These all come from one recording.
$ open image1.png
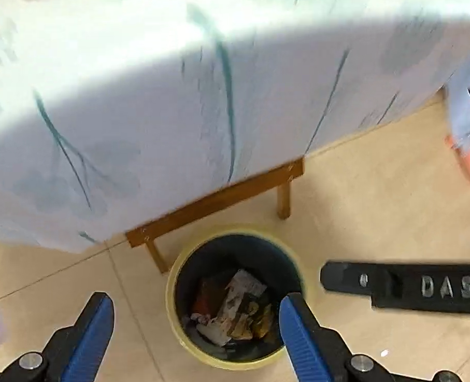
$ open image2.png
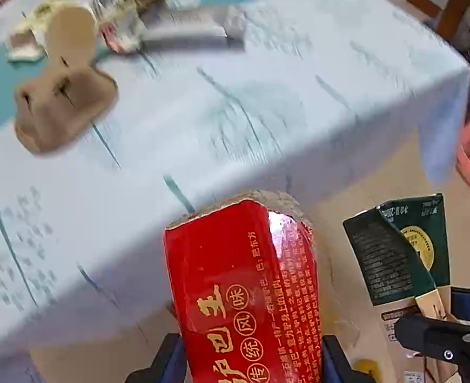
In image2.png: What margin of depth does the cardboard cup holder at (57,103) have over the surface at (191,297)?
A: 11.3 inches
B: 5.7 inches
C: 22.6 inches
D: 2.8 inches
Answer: B: 5.7 inches
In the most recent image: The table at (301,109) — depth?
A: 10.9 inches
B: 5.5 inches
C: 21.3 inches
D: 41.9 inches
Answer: A: 10.9 inches
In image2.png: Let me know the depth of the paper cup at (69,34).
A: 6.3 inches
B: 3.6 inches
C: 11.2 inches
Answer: C: 11.2 inches
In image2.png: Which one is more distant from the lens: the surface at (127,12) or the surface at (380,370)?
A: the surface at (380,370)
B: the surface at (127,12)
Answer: A: the surface at (380,370)
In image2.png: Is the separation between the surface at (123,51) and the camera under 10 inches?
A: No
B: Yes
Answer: A: No
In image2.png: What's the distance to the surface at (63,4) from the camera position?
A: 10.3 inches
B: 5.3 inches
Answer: A: 10.3 inches
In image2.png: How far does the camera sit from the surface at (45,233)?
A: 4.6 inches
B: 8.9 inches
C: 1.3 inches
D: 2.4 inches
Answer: B: 8.9 inches
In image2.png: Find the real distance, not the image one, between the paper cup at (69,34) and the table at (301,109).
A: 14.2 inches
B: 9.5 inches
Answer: B: 9.5 inches
